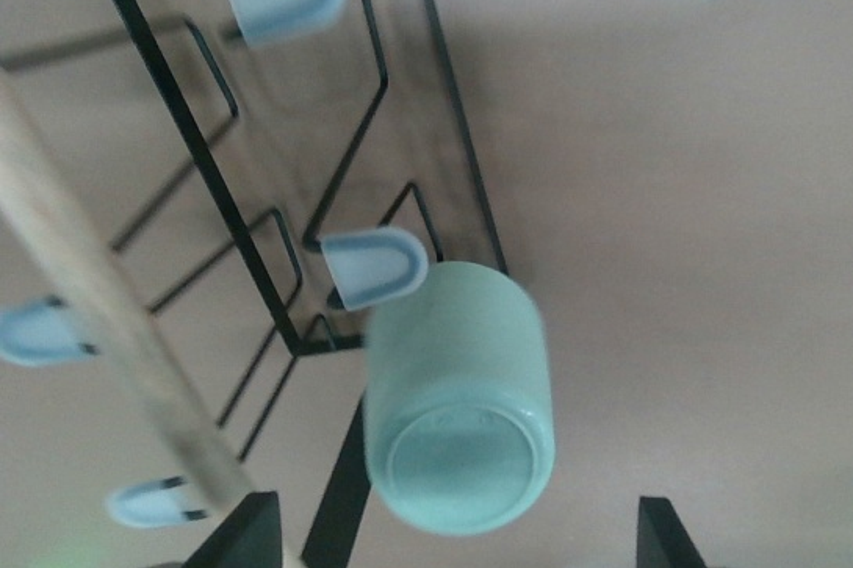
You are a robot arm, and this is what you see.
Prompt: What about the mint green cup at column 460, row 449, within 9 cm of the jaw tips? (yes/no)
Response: yes

